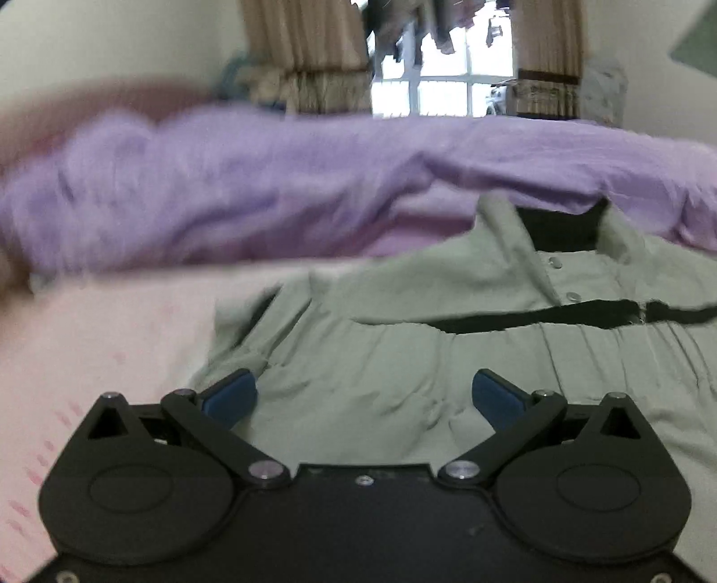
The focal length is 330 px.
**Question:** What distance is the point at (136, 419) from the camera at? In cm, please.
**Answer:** 6.8

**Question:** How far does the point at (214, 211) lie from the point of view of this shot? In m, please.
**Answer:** 0.307

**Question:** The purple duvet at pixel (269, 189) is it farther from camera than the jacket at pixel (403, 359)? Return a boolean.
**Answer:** true

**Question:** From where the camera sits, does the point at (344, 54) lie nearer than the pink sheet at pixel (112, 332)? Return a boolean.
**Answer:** false

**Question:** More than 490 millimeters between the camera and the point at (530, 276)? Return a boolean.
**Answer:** false

